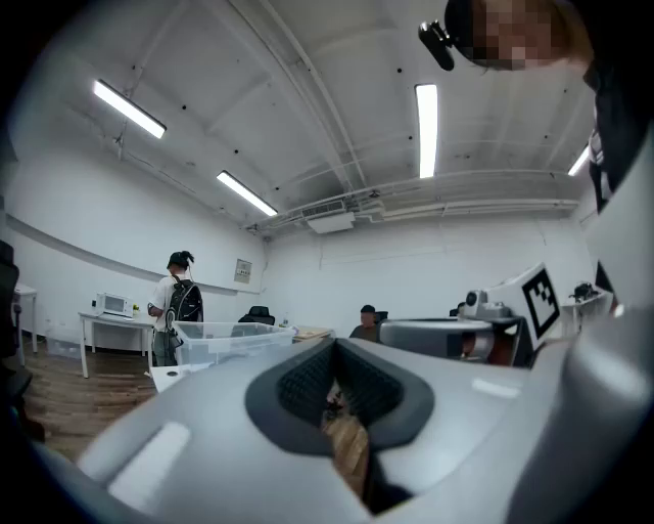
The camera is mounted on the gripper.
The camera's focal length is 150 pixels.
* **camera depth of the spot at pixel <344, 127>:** 1.83 m
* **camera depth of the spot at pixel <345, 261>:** 3.33 m
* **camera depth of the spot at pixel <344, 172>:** 2.35 m
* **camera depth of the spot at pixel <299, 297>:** 3.50 m
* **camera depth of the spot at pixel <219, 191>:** 2.66 m
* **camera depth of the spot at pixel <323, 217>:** 3.00 m
